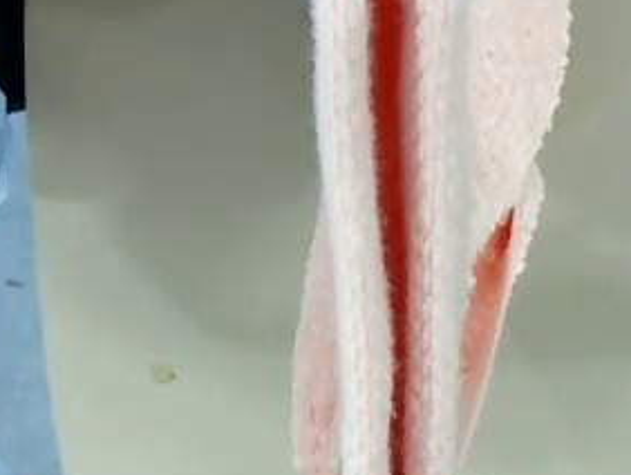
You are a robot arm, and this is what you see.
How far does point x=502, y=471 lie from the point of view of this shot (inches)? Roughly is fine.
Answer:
roughly 21 in
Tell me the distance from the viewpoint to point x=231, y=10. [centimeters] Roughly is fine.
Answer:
roughly 49 cm
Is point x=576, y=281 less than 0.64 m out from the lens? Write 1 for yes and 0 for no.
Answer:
1
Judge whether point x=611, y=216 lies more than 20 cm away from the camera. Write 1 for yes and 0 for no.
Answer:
1
